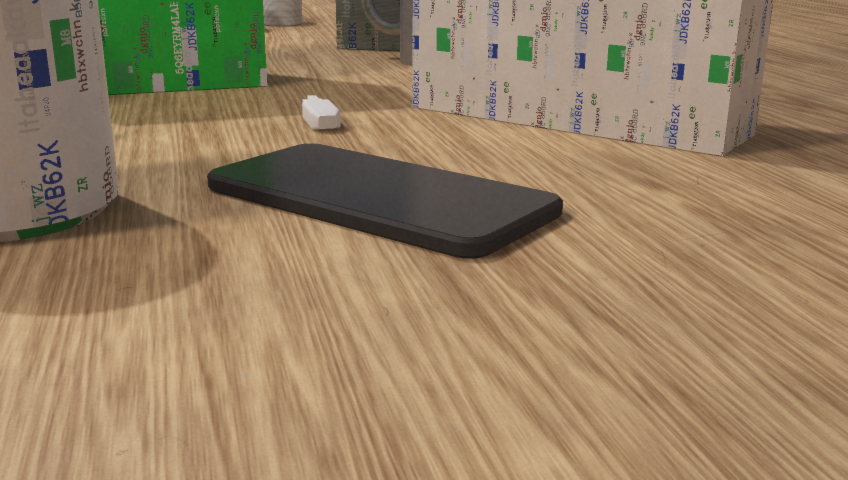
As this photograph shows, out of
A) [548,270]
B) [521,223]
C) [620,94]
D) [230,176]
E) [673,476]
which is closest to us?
[673,476]

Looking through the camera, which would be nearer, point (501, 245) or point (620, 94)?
point (501, 245)

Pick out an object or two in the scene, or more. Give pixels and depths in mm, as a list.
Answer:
- phone (390,198): 383 mm

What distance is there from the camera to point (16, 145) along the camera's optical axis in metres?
0.34

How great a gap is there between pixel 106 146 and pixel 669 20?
28.3cm

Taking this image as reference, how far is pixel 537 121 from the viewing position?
536 mm

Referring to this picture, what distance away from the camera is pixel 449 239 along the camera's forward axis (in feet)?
1.12

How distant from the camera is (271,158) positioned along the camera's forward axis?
0.44 meters

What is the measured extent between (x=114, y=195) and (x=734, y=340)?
0.829ft

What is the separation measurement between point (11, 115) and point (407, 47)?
0.43 meters

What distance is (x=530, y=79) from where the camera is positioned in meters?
0.53

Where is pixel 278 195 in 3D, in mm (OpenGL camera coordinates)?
(-61, 19, -390)

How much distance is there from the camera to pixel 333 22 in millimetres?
977

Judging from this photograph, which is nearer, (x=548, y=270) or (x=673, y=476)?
(x=673, y=476)

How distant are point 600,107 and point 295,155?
175mm

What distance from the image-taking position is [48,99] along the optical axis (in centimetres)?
34.4

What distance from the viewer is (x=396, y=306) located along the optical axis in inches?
11.89

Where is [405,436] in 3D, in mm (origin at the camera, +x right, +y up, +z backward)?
(-5, -49, -229)
